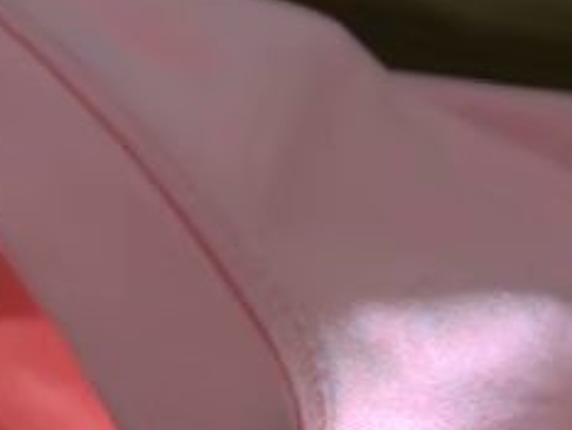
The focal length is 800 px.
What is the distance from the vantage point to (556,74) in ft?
0.684

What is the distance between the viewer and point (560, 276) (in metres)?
0.199

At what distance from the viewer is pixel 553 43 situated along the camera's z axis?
205mm

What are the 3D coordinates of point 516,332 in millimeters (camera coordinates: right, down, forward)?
(56, 29, 195)

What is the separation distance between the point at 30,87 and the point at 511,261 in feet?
0.381

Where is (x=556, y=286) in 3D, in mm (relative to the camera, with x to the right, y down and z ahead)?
(66, 18, 198)

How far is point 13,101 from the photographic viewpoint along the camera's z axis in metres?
0.141

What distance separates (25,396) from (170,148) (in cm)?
5.8

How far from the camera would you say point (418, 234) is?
182mm

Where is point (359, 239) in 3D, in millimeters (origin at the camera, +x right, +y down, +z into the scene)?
(16, 6, 176)

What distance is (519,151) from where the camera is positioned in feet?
0.643

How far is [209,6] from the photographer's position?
0.155 metres

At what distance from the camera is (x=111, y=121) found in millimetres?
147

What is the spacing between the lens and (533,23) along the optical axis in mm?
200
